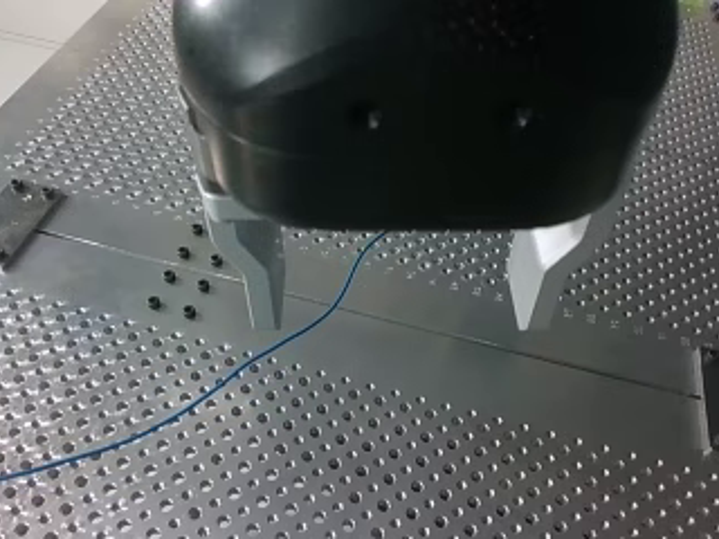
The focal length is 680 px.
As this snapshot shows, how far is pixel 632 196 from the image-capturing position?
2.331 ft

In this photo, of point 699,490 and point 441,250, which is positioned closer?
point 699,490

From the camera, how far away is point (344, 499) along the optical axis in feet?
1.516

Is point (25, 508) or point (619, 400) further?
point (619, 400)

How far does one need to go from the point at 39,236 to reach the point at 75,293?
2.97 inches

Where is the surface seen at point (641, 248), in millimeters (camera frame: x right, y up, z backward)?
(269, 20, -659)

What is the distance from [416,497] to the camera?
1.539 feet

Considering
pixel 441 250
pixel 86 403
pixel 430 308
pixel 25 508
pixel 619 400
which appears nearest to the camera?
pixel 25 508

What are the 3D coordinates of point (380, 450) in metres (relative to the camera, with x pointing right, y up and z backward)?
(0.015, -0.131, -0.490)

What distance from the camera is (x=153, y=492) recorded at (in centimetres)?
45.3

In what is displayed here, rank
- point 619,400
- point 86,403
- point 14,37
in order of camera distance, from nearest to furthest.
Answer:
point 86,403, point 619,400, point 14,37

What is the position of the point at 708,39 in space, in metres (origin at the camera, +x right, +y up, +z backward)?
(0.473, 0.312, -0.947)

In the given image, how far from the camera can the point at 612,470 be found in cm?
49.9

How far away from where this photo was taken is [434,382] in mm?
534

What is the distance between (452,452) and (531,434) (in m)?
0.064

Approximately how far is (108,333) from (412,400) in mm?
243

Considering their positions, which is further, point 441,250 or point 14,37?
point 14,37

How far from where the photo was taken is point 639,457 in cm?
50.8

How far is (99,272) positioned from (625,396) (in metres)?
0.441

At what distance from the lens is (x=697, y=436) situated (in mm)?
525

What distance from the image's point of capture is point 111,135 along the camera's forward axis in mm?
692

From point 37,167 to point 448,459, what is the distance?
0.467 m

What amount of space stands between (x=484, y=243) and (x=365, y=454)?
0.817 feet
